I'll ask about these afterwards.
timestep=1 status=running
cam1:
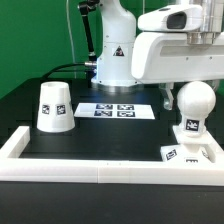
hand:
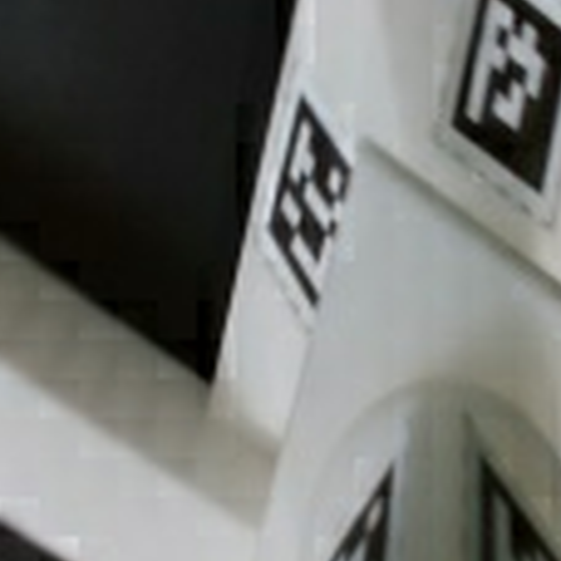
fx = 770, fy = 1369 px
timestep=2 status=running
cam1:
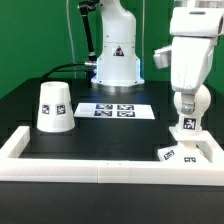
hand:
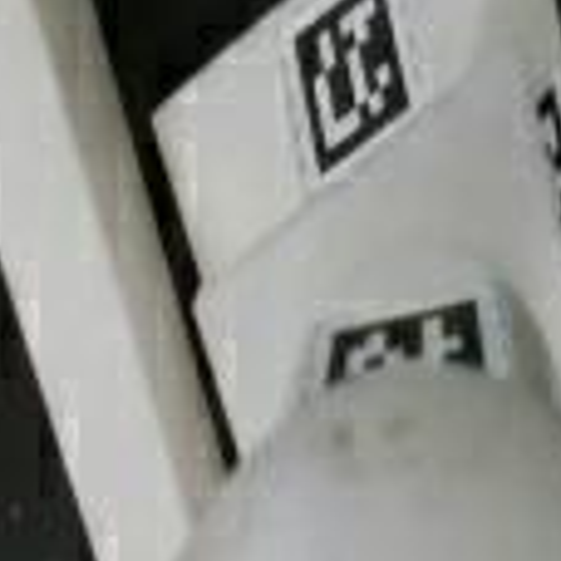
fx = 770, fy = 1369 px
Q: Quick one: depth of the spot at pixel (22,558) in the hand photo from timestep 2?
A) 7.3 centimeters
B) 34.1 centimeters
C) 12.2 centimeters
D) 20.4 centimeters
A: D
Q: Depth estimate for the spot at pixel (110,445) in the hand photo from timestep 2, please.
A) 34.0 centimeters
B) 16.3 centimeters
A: B
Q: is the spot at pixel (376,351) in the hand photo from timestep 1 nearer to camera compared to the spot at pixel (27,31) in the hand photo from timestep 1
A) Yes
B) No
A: A
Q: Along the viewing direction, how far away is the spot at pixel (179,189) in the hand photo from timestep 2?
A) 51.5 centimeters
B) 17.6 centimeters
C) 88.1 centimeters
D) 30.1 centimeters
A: B
